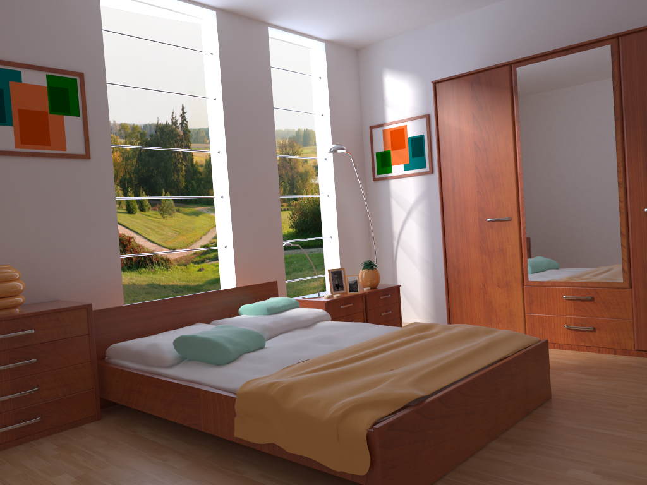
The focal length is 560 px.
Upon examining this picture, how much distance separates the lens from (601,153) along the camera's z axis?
11.6ft

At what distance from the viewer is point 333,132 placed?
16.5 ft

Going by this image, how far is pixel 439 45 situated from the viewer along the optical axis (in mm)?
4744

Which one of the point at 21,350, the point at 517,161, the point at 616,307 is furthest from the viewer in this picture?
the point at 517,161

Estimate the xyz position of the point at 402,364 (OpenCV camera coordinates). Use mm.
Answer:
(343, 526, 2424)

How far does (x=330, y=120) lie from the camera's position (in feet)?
16.5

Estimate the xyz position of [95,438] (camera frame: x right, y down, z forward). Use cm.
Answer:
(-109, 94, 268)

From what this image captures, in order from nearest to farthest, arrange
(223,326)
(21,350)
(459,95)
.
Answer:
(21,350), (223,326), (459,95)

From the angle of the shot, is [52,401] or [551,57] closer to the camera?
[52,401]

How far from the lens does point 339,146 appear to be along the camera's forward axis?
175 inches

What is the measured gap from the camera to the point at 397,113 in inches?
200

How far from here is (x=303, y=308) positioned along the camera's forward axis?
12.3 ft

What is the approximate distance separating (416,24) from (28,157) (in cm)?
323

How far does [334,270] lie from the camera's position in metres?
4.18

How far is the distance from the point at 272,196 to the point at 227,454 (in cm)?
244

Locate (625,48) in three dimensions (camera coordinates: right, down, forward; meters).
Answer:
(1.83, -1.18, 3.39)

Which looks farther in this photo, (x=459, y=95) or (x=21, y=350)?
(x=459, y=95)

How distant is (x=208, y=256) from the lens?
6.33 meters

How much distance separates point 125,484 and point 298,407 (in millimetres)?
771

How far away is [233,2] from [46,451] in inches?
123

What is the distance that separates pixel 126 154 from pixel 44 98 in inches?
103

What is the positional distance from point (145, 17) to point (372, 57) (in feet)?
8.34

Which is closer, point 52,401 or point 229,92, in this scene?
point 52,401
